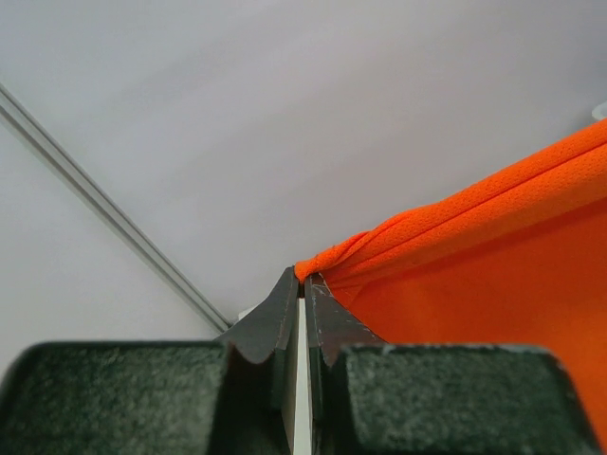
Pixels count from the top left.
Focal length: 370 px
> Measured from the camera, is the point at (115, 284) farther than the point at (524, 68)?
No.
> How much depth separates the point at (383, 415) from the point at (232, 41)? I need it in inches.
22.0 inches.
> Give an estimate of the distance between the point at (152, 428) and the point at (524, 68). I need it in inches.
35.3 inches.
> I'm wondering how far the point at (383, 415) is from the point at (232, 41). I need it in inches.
25.9 inches.
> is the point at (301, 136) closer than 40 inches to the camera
Yes.
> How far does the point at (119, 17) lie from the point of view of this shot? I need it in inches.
21.3 inches.
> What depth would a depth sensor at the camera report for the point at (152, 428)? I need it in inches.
1.2 inches.
